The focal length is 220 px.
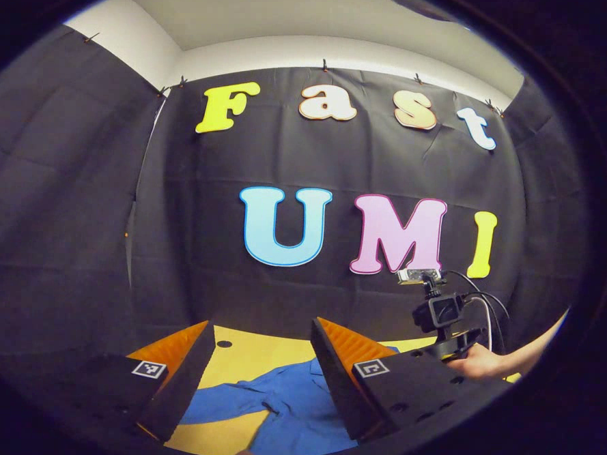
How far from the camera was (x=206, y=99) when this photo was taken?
82.8cm

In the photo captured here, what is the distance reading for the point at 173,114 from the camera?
2.724ft

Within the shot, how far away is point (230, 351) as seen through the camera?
59.6 centimetres

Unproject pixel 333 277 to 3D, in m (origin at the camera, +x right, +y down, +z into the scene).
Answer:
(0.112, 0.204, 0.763)

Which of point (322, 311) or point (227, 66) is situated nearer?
point (322, 311)

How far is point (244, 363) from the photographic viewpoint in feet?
1.75

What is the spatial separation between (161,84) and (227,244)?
1.21 m

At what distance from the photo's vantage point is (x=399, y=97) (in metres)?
0.76

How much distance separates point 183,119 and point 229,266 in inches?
33.20

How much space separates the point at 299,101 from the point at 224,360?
1152mm

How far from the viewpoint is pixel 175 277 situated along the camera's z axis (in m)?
0.81

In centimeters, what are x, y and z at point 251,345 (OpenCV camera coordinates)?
(-16.7, 48.7, 66.7)

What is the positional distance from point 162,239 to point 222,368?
649mm

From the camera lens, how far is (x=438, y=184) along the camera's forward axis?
0.72 metres

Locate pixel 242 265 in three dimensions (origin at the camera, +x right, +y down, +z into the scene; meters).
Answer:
(-0.231, 0.167, 0.797)

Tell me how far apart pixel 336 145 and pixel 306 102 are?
0.903ft

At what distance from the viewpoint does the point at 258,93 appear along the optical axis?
817 millimetres

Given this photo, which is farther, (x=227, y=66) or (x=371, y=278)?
(x=227, y=66)

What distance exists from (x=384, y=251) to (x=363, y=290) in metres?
0.18

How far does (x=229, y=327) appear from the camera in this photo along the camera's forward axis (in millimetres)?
804
